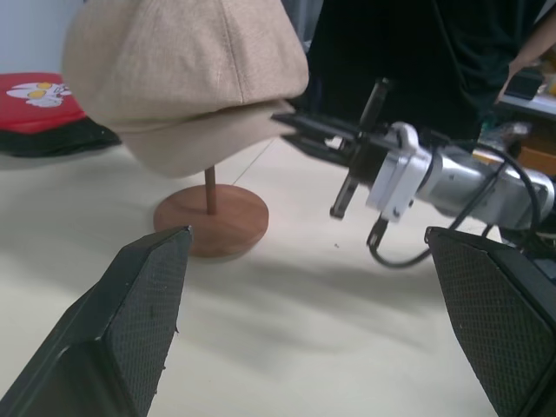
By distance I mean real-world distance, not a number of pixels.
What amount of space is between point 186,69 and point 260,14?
74 millimetres

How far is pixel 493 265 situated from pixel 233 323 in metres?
0.275

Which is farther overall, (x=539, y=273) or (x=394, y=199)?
(x=394, y=199)

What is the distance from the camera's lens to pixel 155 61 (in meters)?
0.235

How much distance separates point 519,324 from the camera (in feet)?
0.211

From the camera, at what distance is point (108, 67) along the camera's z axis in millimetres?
241

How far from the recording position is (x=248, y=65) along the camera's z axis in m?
0.247

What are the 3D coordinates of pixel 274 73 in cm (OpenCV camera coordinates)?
(-0.2, -10.5, 26.3)

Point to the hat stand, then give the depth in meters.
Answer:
(210, 218), 0.417 meters

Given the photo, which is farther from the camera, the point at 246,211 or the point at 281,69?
the point at 246,211

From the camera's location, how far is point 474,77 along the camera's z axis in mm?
816

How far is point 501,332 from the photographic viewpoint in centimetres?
6.9

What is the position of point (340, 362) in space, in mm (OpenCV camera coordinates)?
(54, 133, 295)

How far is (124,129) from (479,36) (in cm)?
85.2

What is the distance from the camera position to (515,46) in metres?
0.804

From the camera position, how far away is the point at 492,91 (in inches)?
32.81

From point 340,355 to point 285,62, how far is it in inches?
9.94
